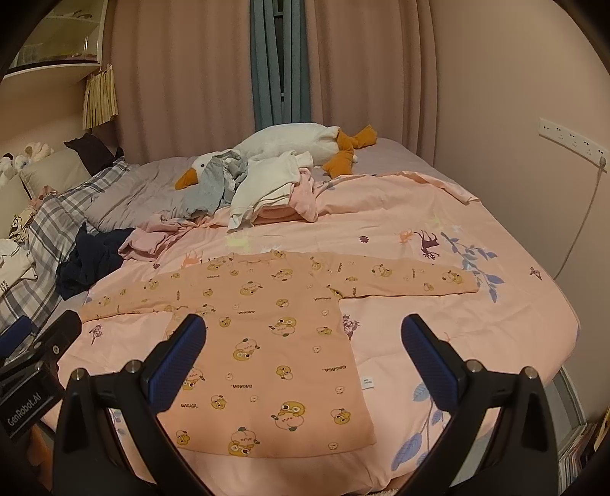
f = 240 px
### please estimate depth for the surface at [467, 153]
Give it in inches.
44.3 in

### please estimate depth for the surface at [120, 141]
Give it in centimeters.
115.1 cm

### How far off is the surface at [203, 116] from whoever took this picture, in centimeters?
121.9 cm

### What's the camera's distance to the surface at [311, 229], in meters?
0.668 m

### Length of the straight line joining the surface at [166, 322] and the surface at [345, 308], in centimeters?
37.5 cm

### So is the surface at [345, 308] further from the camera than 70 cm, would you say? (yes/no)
No

